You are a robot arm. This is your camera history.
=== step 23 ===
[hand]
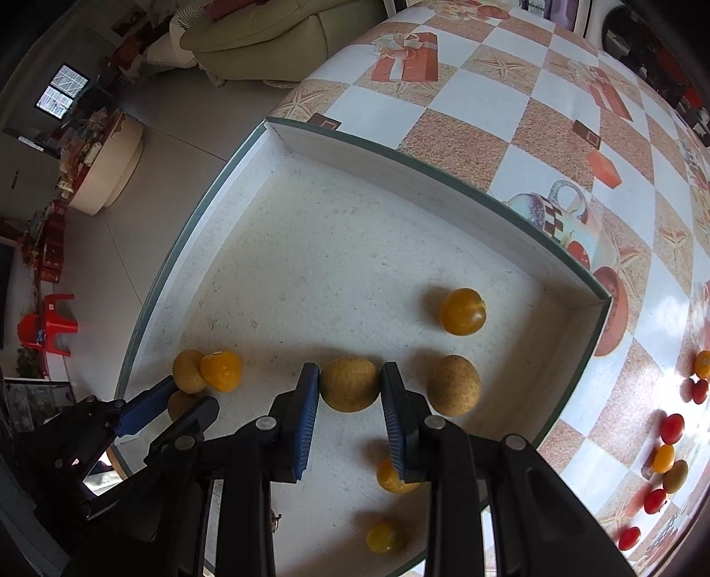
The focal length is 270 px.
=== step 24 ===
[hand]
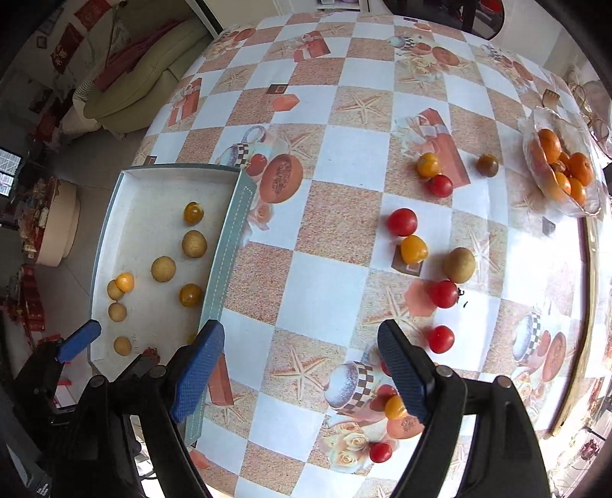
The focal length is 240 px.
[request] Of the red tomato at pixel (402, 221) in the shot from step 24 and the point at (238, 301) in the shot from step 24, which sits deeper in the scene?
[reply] The point at (238, 301) in the shot from step 24
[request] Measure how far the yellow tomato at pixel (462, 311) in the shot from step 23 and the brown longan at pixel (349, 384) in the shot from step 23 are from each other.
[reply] Around 5.6 centimeters
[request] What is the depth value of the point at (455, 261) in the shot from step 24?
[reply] Around 14.6 centimeters
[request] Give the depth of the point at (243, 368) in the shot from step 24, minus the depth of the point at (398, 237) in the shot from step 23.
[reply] 6.1 centimeters
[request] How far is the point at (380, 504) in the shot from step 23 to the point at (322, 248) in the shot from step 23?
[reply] Around 14.7 centimeters
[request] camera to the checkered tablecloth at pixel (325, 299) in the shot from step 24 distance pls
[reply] Around 18.9 centimeters
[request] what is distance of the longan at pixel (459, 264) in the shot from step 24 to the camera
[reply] Around 14.4 centimeters
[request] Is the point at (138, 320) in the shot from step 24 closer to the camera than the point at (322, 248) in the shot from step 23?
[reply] No
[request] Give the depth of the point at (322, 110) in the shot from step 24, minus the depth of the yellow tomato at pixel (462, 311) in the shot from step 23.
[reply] 10.5 centimeters
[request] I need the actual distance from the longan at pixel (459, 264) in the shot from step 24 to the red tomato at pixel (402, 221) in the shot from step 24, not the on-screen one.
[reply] Around 5.5 centimeters
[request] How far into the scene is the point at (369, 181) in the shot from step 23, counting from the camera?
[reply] Around 14.5 centimeters
